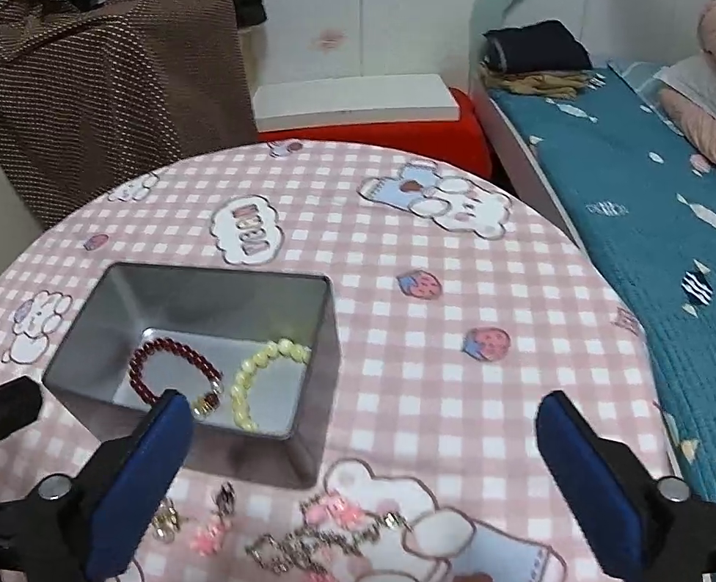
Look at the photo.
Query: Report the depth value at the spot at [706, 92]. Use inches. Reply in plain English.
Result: Close to 36.8 inches.
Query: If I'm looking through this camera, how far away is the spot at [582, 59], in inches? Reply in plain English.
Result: 43.7 inches.
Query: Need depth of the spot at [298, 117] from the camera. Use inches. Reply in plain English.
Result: The depth is 49.3 inches.
